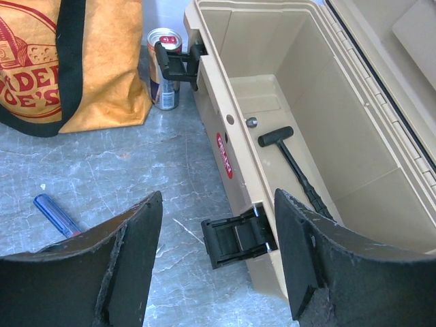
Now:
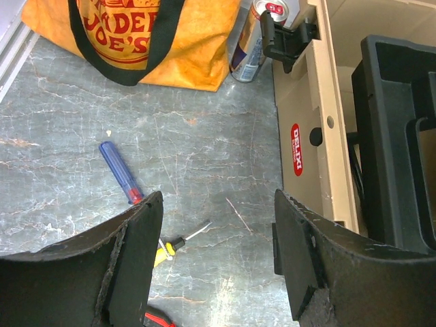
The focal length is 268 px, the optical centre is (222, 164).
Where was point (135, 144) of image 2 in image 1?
[73, 190]
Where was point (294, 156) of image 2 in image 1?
[224, 162]
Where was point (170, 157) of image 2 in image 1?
[110, 194]
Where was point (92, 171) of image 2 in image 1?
[31, 227]
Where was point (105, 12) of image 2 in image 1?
[5, 75]
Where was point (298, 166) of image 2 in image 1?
[229, 169]
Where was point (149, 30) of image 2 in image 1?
[56, 83]
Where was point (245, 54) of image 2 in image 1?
[158, 84]
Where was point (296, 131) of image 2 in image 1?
[219, 139]
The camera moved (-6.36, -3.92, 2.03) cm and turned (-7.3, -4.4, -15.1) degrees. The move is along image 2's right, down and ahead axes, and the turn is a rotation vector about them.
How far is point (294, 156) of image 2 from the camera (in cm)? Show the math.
In image 1: (224, 162)
Lens distortion: small
Corrected for the turn = (224, 162) rotated by (7.3, 4.4, 15.1) degrees = (250, 131)
Shift in x = 250 − 294 = -44 px
Pixels from centre = 250 − 222 = 28 px
Depth = (focal length × move right − pixels from centre × move ahead) / shift = (268 × (-6.36) − 28 × 2.03) / (-44) = (-1704.48 − 56.84) / (-44) = -1761.32 / (-44) = 40.0 cm
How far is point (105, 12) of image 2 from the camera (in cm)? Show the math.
In image 1: (5, 75)
Lens distortion: small
Corrected for the turn = (5, 75) rotated by (7.3, 4.4, 15.1) degrees = (59, -11)
Shift in x = 59 − 105 = -46 px
Pixels from centre = 59 − 222 = -163 px
Depth = (focal length × move right − pixels from centre × move ahead) / shift = (268 × (-6.36) − (-163) × 2.03) / (-46) = (-1704.48 − (-330.89)) / (-46) = -1373.59 / (-46) = 29.9 cm
